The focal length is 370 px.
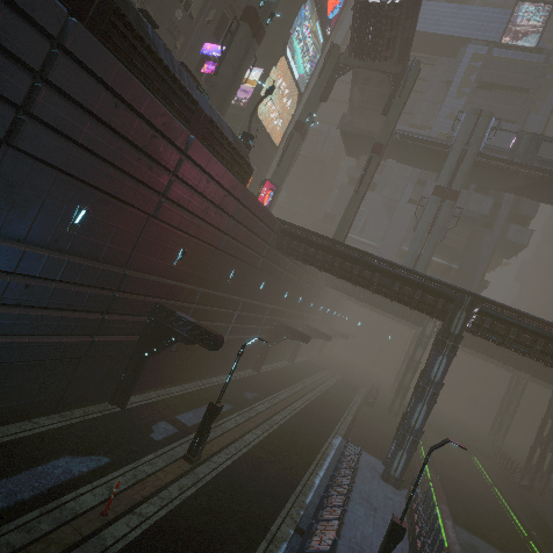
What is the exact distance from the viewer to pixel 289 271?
3229cm

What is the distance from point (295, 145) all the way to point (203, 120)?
64.1ft

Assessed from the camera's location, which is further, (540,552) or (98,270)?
(540,552)

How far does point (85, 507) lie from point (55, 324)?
5.48 meters

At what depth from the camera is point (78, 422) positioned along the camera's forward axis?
14318 mm

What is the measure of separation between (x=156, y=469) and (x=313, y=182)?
56.4 meters

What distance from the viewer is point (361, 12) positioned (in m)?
28.1

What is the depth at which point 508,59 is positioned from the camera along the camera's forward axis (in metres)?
47.8

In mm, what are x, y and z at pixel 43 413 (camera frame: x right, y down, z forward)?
(-8651, 5022, 13846)

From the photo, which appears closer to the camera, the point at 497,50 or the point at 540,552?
the point at 540,552

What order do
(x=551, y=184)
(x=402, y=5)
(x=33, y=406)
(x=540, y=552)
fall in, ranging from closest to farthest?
(x=33, y=406)
(x=540, y=552)
(x=402, y=5)
(x=551, y=184)

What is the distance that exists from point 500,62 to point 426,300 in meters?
42.5

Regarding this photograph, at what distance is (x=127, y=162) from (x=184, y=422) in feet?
41.1

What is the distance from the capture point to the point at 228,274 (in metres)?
22.6

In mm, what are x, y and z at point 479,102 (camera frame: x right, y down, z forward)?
(25944, -22376, 47235)

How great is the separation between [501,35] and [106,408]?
6461 cm

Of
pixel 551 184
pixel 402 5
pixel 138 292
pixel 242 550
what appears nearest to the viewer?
pixel 242 550

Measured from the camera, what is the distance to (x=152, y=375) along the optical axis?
1956 cm

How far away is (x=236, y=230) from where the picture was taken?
2075cm

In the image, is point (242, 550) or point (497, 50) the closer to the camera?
point (242, 550)

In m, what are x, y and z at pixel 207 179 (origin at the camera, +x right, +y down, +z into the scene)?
(-3.13, -4.40, 16.39)

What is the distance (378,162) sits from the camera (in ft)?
104

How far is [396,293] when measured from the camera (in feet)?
79.5
